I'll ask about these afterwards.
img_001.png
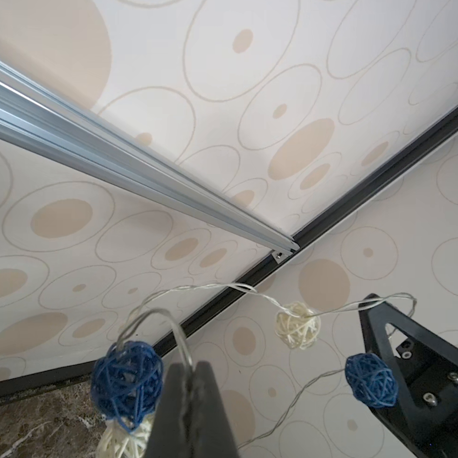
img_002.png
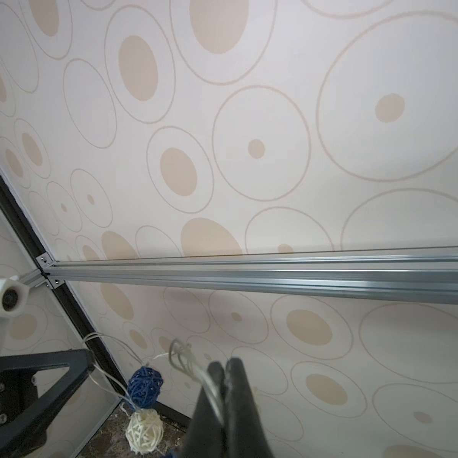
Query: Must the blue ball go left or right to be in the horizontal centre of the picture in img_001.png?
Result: Left.
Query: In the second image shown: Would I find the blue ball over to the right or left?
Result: Left.
